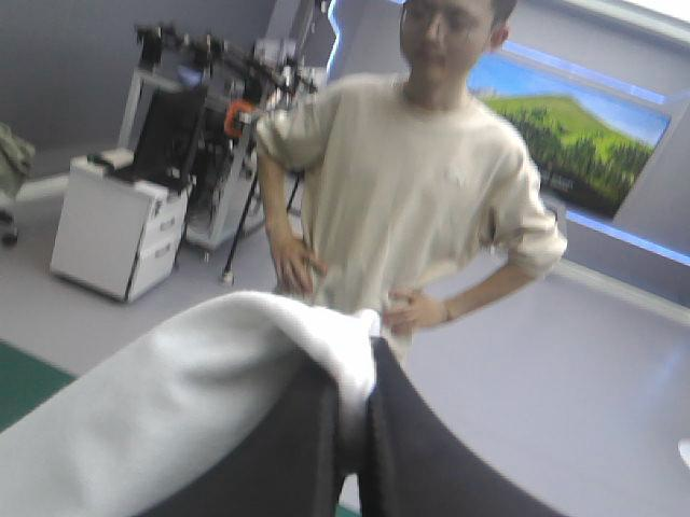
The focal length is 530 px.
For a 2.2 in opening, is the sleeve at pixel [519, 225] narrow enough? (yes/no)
No
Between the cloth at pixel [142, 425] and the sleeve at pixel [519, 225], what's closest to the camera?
The cloth
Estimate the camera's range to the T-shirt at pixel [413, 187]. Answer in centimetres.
100.9 cm
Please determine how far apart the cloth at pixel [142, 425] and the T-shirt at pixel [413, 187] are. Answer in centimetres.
93.1 cm
